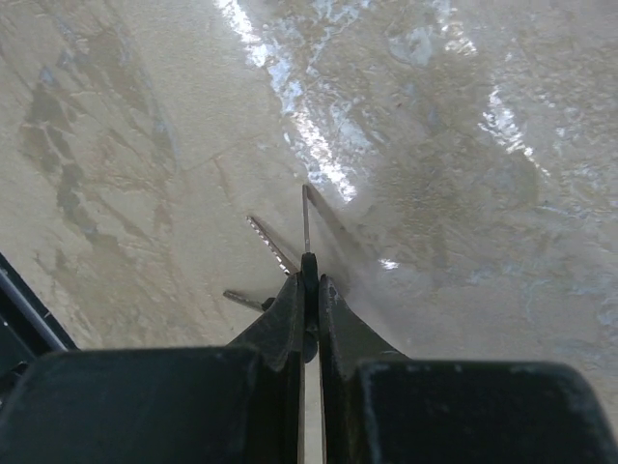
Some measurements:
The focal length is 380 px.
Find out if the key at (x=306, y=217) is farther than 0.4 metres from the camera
no
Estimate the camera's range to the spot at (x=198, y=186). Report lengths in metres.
0.187 metres
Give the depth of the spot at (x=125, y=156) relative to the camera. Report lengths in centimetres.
19.3 centimetres
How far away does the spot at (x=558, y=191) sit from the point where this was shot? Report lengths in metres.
0.142 metres
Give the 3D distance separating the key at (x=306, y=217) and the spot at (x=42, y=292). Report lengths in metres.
0.199 metres
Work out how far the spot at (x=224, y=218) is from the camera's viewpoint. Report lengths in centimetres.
18.9 centimetres
